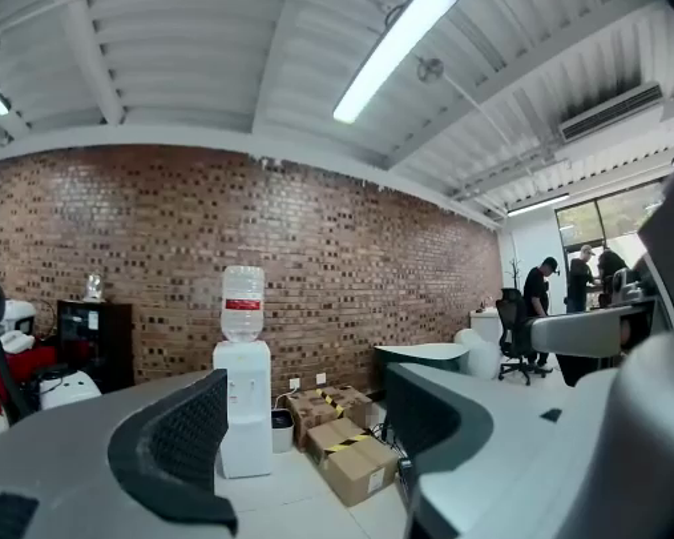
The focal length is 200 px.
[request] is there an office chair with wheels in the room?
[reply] yes, a black one
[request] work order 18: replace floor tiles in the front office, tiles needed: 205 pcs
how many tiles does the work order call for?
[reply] 205 pcs
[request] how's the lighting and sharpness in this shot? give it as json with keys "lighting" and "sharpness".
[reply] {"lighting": "bright indoor light with daylight from the windows", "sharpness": "a bit soft"}
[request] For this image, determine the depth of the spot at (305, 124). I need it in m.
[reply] 1.85
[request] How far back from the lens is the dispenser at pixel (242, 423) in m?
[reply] 0.84
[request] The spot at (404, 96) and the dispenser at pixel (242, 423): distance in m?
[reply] 2.80
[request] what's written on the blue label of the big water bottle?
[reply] the label is red, not blue
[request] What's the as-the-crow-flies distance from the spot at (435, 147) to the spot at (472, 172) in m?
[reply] 1.01
